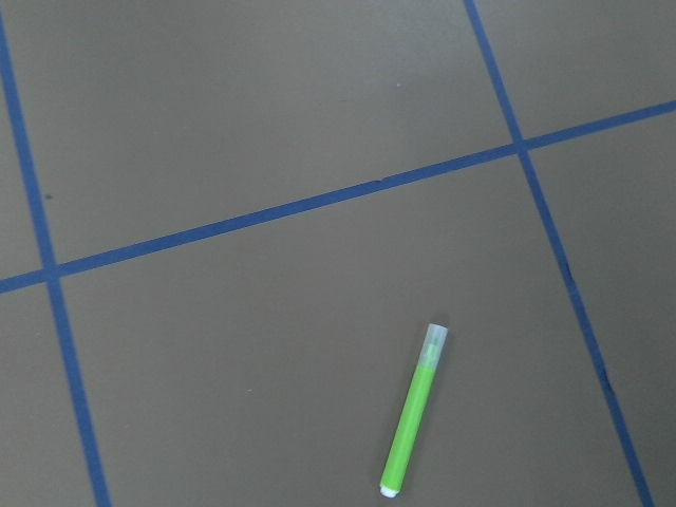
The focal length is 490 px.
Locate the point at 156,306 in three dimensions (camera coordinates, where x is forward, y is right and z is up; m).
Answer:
(0.376, -0.139, -0.039)

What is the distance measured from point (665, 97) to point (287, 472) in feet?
1.597

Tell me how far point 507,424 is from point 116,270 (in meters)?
0.334

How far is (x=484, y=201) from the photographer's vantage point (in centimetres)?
42.8

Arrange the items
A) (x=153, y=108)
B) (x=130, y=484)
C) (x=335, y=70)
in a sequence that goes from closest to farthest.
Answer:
(x=130, y=484), (x=153, y=108), (x=335, y=70)

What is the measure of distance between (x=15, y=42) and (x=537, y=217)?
18.08 inches

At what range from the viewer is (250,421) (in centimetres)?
37.3

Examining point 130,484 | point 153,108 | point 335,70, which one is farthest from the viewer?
point 335,70

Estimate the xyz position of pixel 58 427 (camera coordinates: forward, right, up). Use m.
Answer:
(0.354, -0.202, -0.124)

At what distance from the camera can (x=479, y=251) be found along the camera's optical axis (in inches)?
16.53

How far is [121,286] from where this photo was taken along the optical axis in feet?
1.231

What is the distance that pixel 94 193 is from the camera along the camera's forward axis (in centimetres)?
38.3

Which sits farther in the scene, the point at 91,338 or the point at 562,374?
the point at 562,374

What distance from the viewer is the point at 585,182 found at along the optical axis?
445mm

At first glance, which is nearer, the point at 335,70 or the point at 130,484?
the point at 130,484

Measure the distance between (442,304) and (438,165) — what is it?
121 mm

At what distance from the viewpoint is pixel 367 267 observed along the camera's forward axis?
1.325ft

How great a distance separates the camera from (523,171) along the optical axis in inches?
17.24

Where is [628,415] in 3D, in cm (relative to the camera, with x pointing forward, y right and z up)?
(41.5, 24.7, -13.6)

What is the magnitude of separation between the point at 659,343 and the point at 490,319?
158mm

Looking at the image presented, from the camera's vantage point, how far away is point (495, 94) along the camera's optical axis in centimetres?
44.6

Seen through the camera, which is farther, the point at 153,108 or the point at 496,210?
the point at 496,210

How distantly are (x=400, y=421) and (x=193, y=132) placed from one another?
0.937 feet
